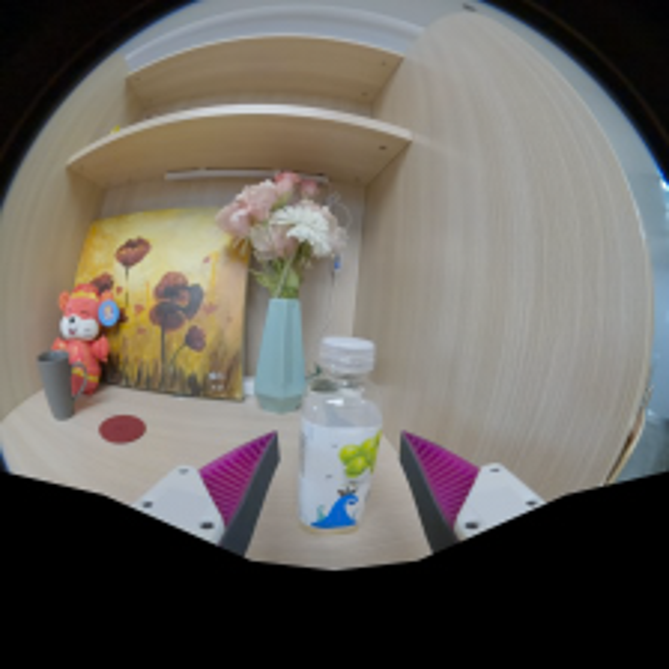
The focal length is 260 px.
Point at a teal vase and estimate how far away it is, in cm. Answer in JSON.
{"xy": [279, 374], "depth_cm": 42.9}
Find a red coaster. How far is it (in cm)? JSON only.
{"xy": [135, 431], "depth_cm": 28.3}
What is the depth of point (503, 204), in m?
0.175
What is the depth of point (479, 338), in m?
0.219
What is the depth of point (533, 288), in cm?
15.4
